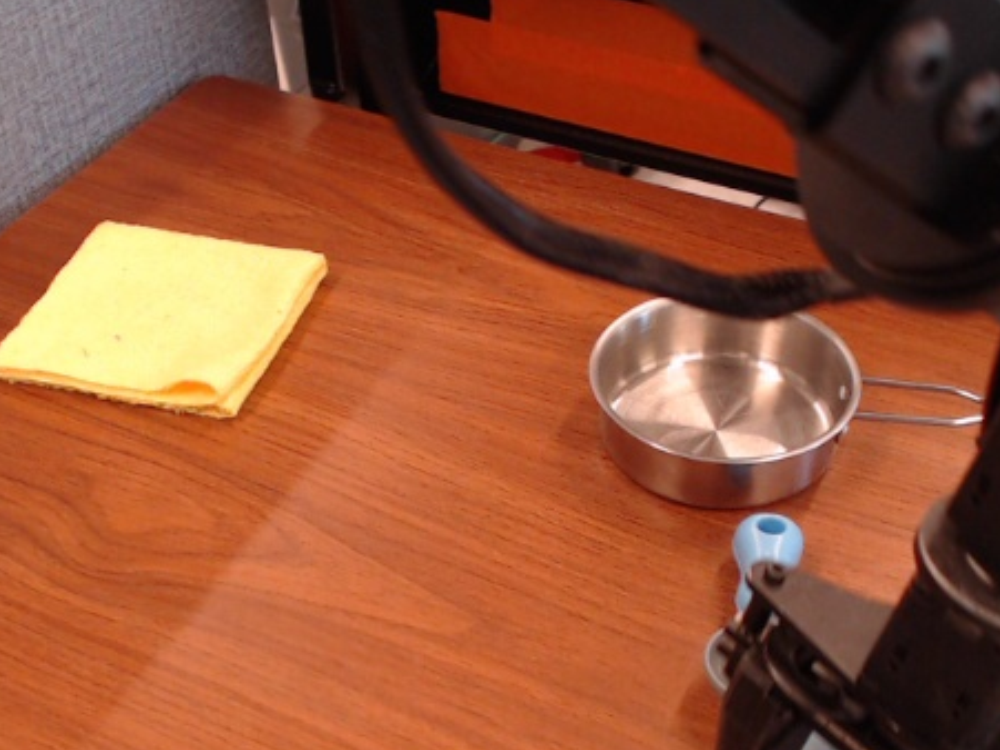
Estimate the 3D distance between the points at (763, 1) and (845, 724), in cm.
21.8
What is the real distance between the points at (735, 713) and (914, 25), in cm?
21.5
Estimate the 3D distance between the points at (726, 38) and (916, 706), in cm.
17.9
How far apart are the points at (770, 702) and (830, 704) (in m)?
0.01
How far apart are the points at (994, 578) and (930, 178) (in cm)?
12.9
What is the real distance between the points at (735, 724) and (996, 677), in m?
0.08
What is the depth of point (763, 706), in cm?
32.3
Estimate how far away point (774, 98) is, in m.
0.15
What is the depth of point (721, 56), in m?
0.16
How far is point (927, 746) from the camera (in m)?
0.29
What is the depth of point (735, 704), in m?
0.33
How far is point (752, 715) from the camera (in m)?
0.33
